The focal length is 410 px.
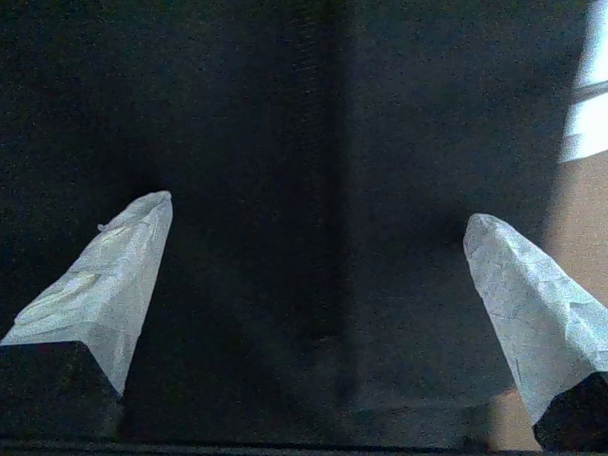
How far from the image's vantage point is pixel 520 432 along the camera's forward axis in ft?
0.99

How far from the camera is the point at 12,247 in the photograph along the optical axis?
0.367 feet

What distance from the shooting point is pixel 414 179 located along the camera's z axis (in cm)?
12.0

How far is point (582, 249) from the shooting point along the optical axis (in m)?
0.31

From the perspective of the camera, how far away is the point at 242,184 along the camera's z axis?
0.404 ft
